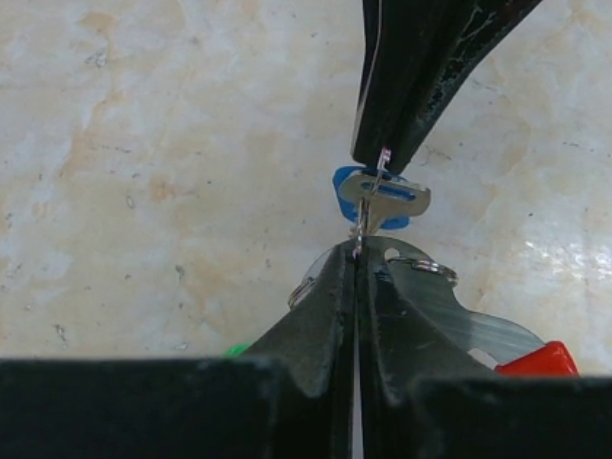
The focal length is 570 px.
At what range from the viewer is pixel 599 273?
21.1cm

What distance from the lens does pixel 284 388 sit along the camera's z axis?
0.041 m

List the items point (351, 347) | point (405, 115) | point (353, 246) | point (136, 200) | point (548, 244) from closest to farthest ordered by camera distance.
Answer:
point (351, 347) < point (405, 115) < point (353, 246) < point (548, 244) < point (136, 200)

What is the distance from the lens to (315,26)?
0.278 m

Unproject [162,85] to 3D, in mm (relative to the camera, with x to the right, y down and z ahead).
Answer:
(-70, -71, 282)

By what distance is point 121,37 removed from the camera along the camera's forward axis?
29.9 centimetres

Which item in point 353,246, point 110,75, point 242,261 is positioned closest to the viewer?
point 353,246

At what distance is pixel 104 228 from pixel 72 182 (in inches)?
1.21

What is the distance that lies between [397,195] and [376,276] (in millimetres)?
33

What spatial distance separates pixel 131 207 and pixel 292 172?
0.073 metres

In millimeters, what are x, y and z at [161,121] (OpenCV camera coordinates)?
(-69, -52, 275)

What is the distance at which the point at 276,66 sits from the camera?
274mm

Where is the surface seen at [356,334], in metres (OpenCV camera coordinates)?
(0.009, 0.018, 0.097)

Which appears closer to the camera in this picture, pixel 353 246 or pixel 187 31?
pixel 353 246

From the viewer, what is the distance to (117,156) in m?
0.272

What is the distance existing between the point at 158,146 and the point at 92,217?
0.141 ft

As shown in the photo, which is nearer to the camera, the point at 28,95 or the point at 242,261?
the point at 242,261

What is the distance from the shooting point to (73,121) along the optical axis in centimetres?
28.4

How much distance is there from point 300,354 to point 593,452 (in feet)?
0.181

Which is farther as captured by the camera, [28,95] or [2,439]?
[28,95]

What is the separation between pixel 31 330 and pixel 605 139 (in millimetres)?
254

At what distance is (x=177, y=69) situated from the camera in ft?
0.932

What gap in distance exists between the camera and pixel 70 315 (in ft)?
0.811
